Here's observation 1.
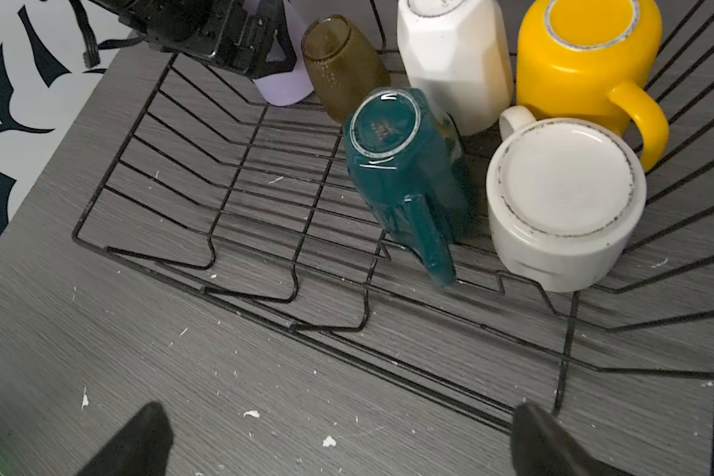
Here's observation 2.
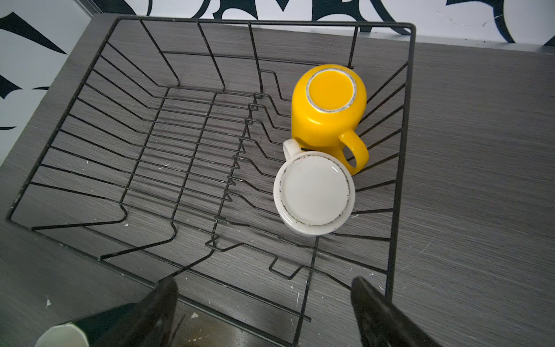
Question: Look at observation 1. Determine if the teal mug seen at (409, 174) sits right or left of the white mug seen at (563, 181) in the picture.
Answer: Left.

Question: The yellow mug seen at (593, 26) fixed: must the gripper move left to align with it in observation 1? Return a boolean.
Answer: False

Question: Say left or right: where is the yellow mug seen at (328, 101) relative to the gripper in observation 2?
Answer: Right.

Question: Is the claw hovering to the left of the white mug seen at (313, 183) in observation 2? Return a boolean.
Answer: True

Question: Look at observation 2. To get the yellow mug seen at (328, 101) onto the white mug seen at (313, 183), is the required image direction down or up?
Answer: Down.

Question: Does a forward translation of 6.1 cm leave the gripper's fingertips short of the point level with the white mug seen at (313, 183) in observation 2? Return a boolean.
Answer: True

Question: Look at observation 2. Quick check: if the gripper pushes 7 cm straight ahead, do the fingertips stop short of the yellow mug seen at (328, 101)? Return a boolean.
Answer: True

